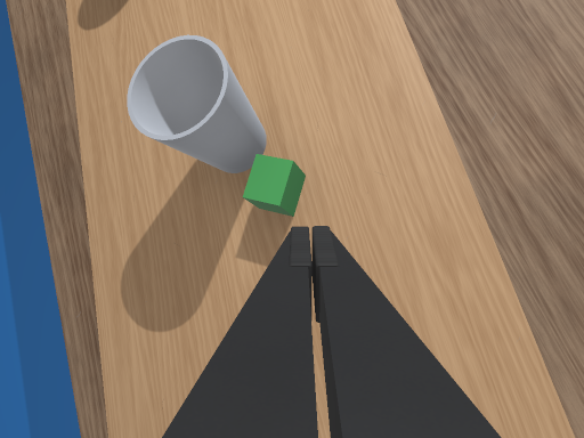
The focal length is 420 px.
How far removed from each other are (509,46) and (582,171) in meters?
0.10

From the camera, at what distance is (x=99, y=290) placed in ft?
1.18

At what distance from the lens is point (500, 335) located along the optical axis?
261 mm

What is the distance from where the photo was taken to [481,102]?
0.977 feet

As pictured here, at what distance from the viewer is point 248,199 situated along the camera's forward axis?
302 mm

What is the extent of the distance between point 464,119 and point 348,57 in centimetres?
10.4

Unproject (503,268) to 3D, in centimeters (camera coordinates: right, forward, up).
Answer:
(13.5, 26.9, -3.2)

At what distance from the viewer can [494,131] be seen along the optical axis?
291mm

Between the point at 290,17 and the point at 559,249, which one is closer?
the point at 559,249

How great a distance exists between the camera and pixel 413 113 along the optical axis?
0.31 m

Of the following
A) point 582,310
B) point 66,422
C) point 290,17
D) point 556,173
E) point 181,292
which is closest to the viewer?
point 582,310

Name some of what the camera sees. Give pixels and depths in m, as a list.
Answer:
- block (274, 185): 0.296 m
- cup (187, 97): 0.317 m

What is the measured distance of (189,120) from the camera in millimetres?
328

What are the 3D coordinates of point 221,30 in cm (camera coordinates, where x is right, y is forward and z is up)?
(-6.4, 38.5, 17.2)

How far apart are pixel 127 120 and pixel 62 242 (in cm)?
12.6

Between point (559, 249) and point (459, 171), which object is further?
point (459, 171)

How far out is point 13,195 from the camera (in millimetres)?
1338

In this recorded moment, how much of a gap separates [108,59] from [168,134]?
182 mm
